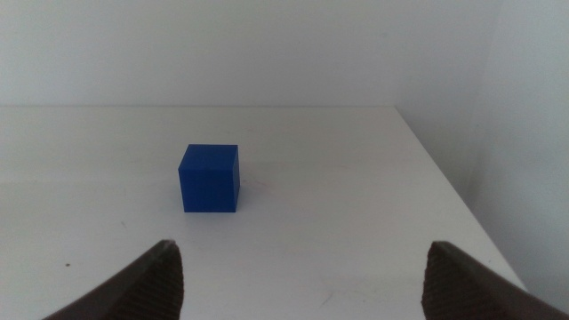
From where the picture was taken, point column 171, row 61 is about 24.7 inches away.
The blue cube at column 211, row 178 has a depth from the camera of 15.2 inches.
The estimated distance from point column 207, row 78 to the blue cube at column 211, row 178 is 11.7 inches.
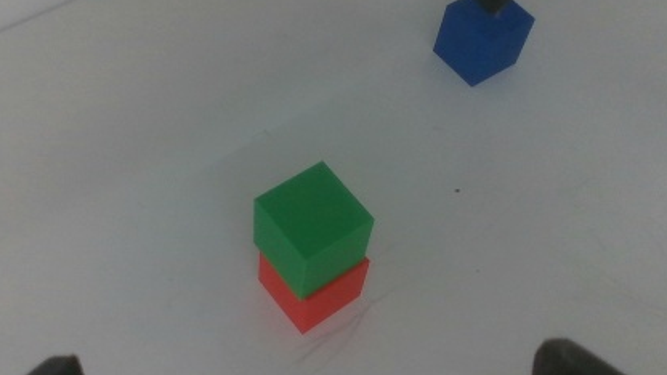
From where the picture was taken, the green cube at column 313, row 215 is about 16.1 inches away.
The blue cube at column 483, row 37 has a depth from the camera of 23.5 inches.
The estimated distance from the blue cube at column 483, row 37 to point column 452, row 31 is 1.4 inches.
